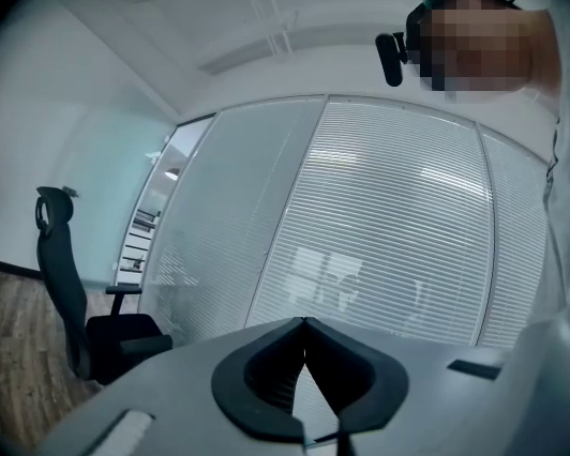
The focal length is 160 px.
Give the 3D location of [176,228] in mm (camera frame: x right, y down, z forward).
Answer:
(-858, -7, 1170)

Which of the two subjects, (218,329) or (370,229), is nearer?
(370,229)

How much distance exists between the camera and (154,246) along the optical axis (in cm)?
122.8

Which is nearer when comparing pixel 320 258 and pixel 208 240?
pixel 320 258

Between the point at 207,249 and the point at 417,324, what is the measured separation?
1.182 m

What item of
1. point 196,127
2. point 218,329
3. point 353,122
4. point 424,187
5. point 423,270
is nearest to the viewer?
point 423,270

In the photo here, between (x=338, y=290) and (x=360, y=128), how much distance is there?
943 millimetres

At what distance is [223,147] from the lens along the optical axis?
1258 mm

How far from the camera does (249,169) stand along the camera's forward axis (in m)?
1.056

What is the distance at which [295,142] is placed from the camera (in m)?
0.991

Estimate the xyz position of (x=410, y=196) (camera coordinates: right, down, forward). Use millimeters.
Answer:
(597, -163, 643)

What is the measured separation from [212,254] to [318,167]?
80.8cm

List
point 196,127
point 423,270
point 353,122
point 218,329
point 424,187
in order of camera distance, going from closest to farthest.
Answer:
point 423,270
point 424,187
point 218,329
point 353,122
point 196,127

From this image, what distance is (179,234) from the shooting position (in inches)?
44.52

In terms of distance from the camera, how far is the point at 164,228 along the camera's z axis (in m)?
1.236

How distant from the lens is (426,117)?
0.721 m

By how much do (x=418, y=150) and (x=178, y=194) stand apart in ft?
5.810

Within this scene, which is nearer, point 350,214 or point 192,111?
point 350,214

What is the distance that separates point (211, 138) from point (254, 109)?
1.548ft

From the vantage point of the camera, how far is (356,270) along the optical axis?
64.2cm

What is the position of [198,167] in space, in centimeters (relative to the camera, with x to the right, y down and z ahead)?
(-74.5, -52.6, 129.8)

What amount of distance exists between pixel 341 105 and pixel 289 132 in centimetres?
42.5

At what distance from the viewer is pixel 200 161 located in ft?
4.334
